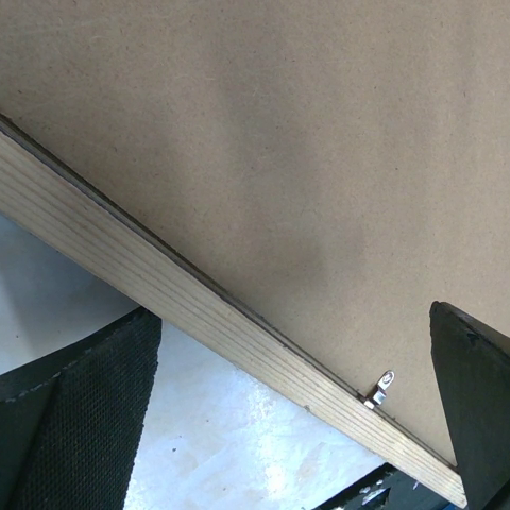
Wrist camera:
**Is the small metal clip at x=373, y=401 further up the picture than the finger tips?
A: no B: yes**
A

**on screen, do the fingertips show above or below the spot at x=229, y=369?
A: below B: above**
B

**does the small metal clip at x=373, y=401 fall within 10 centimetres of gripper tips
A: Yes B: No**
A

